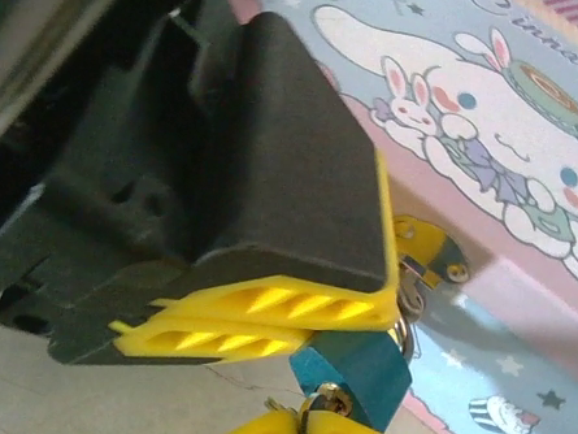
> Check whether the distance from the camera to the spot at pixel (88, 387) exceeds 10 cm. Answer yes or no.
yes
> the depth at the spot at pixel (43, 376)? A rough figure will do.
13 cm
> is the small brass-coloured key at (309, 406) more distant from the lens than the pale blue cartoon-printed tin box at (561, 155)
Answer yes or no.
no
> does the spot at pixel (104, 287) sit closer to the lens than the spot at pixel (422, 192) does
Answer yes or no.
yes
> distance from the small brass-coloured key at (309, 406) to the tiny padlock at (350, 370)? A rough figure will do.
1 cm
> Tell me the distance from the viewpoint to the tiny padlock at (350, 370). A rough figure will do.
9 cm
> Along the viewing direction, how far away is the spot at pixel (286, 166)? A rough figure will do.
8 cm
